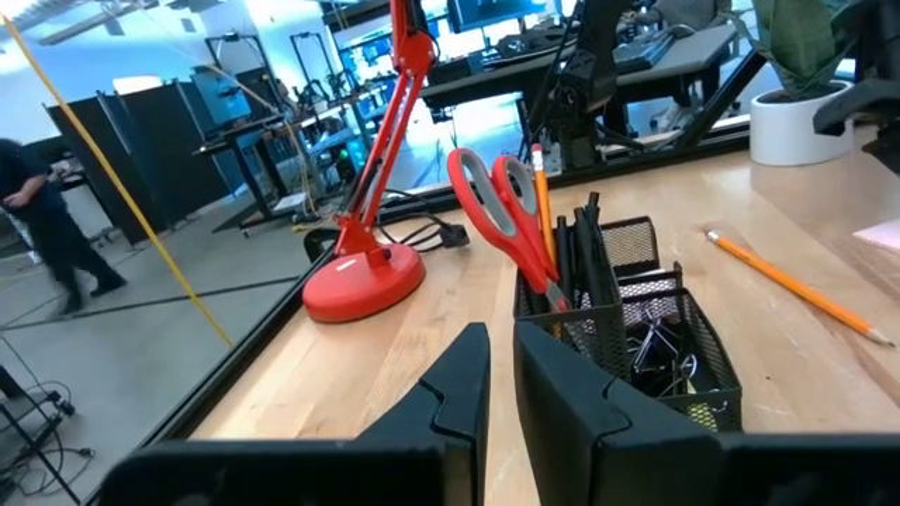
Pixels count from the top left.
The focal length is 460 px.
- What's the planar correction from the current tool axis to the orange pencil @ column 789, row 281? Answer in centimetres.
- right by 24.0 cm and down by 7.7 cm
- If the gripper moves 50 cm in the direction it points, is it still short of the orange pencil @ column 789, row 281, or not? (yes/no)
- no
